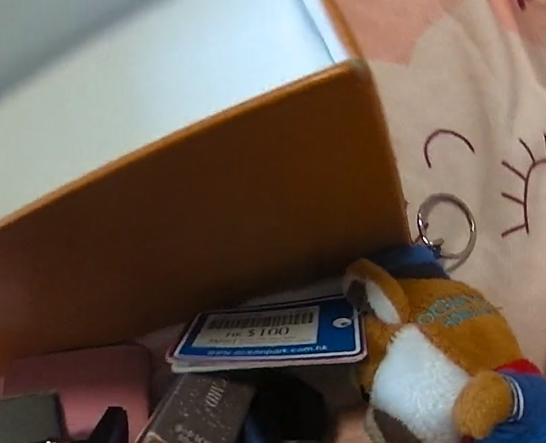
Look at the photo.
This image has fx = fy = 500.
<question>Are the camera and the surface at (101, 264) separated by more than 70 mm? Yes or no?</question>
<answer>Yes</answer>
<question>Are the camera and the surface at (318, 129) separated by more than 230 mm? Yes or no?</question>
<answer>No</answer>
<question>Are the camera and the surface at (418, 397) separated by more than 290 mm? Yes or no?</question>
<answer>No</answer>
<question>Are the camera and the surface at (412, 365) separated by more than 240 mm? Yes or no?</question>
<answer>No</answer>
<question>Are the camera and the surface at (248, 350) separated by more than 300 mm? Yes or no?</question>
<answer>No</answer>
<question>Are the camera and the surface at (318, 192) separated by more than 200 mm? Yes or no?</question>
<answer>No</answer>
